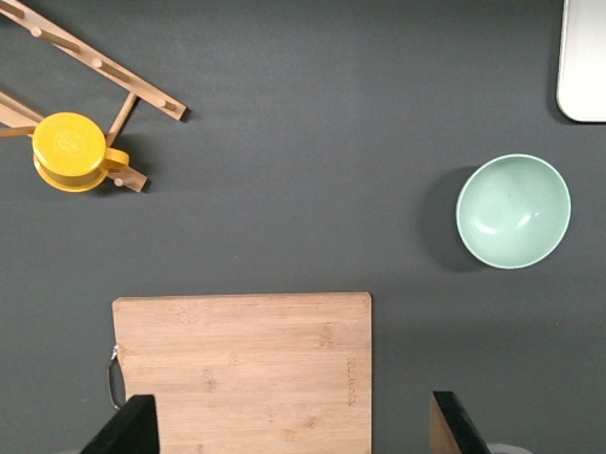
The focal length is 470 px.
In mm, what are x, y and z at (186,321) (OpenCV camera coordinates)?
(-148, 122, 603)

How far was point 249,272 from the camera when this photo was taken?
60.5 cm

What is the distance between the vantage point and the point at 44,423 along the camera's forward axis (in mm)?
640

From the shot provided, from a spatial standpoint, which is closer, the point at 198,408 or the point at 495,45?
the point at 495,45

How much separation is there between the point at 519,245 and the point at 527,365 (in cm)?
17.7

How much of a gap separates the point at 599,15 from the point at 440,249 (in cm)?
33.7

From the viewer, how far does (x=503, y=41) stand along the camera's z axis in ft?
1.836

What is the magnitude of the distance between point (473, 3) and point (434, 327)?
0.405m

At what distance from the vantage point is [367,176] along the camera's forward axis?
0.585 m

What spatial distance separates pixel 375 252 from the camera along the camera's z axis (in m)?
0.598

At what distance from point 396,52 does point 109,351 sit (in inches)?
20.82

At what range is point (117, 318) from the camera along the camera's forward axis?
23.82 inches

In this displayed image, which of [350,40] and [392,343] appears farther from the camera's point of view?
[392,343]

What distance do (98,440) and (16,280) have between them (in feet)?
1.921

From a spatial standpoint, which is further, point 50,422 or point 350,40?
point 50,422

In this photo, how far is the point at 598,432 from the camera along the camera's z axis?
0.624m

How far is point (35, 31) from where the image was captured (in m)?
0.456

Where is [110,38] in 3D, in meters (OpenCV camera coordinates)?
(-0.227, -0.223, 0.571)

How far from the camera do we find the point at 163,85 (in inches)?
22.71

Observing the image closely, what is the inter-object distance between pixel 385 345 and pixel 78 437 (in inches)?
17.28

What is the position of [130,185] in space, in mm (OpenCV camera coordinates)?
(-207, -50, 573)
